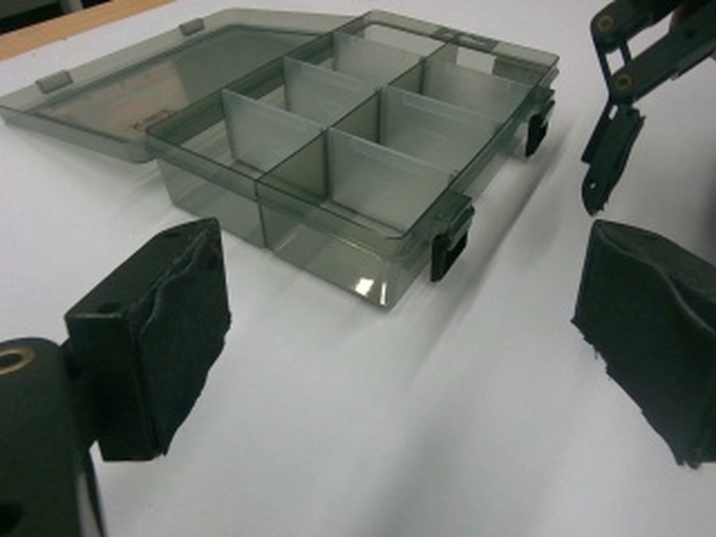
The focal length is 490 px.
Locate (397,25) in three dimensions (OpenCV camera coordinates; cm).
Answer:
(2.6, -16.3, 32.5)

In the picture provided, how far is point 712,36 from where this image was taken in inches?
6.24

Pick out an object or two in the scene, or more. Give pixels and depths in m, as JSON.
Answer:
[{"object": "box", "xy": [343, 157], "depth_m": 0.223}]

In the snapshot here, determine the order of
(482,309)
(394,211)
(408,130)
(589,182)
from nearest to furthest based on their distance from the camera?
1. (589,182)
2. (482,309)
3. (394,211)
4. (408,130)

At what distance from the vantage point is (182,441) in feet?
0.527

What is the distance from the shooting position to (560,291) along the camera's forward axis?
0.210 m

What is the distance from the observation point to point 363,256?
0.186 metres

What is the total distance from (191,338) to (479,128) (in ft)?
0.619

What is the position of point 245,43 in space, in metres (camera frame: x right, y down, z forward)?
(-0.090, -0.179, 0.387)

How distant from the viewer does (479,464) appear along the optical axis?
0.515 ft

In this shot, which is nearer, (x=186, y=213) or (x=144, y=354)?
(x=144, y=354)

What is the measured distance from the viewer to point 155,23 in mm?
408

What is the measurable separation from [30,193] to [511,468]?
0.256m

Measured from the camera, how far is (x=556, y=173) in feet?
0.900

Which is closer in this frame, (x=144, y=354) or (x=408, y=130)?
(x=144, y=354)

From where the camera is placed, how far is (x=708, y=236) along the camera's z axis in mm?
239

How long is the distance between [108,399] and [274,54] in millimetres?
355

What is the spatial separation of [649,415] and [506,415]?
92 millimetres
